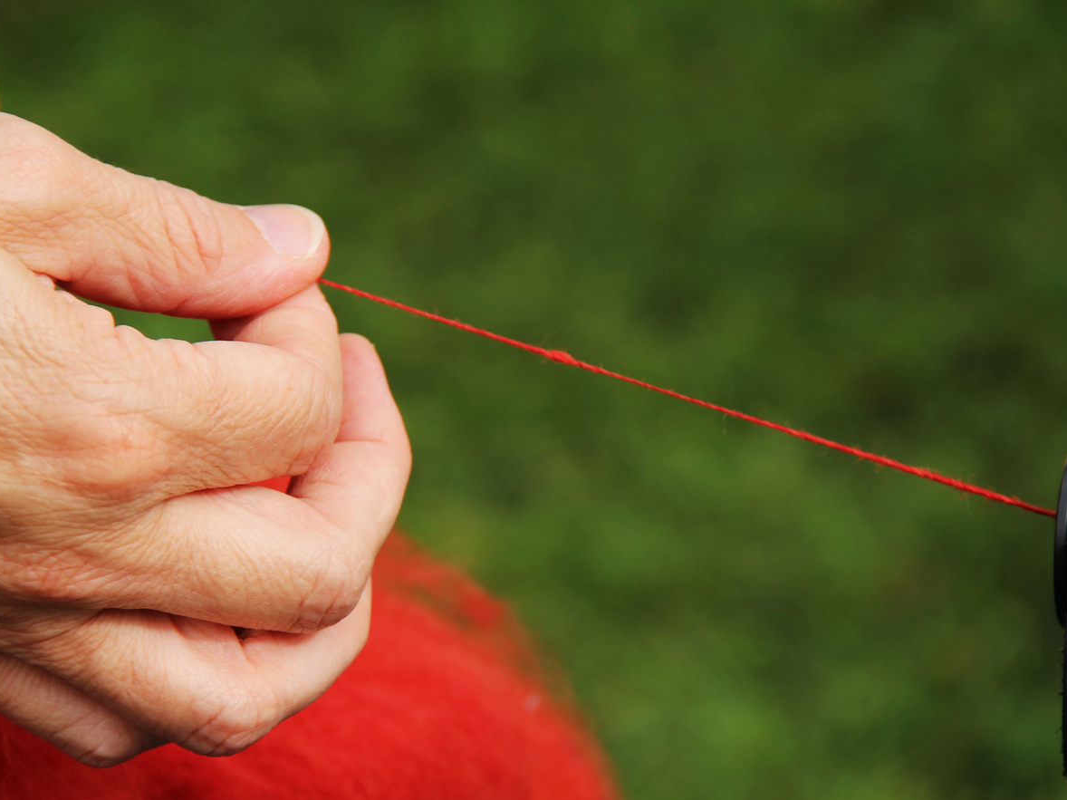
* **pixel x=72, y=173 distance from viewpoint:** 29.6 cm.
* **the twisted red thread at x=714, y=408 depth from viewpoint:** 38.4 cm.
* **nearer of pixel x=114, y=618 and pixel x=359, y=387:** Pixel x=114, y=618.
* **pixel x=300, y=770 distance from viewpoint:** 35.6 cm.
* **Euclidean distance the twisted red thread at x=714, y=408 to pixel x=300, y=770:** 10.3 cm.
* **3D distance between pixel x=72, y=173 and pixel x=359, y=387:** 7.4 cm.
